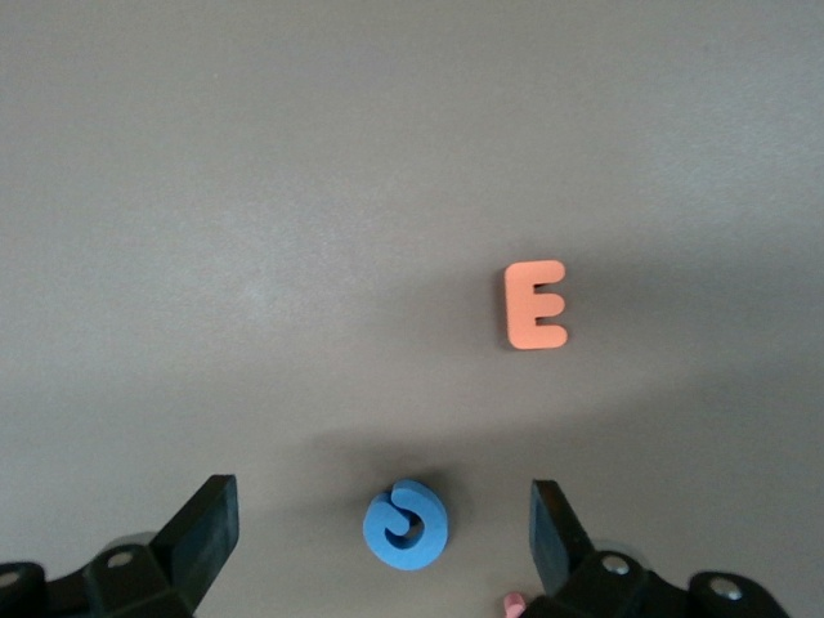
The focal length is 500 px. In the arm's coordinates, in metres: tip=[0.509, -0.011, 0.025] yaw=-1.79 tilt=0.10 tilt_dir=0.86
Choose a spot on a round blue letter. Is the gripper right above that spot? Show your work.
Round blue letter: at (406, 523)
Where the gripper would land: (397, 468)
Error right in the picture ≈ 0.004 m
Error up in the picture ≈ -0.020 m
Picture right, in the arm's axes = (cos(yaw), sin(yaw)) = (cos(-1.79), sin(-1.79)) = (-0.217, -0.976)
Picture up, in the arm's axes = (-sin(yaw), cos(yaw)) = (0.976, -0.217)
Move = error right * picture right + error up * picture up = 0.004 * (-0.217, -0.976) + (-0.020) * (0.976, -0.217) = (-0.020, 0.000) m
Goal = tip + move = (0.509, -0.011) + (-0.020, 0.000) = (0.489, -0.011) m
Length of the move = sqrt((-0.020)^2 + 0.000^2) = 0.02000 m
Lined up (within 0.02 m)? 0.02000 >= 0.02, so no
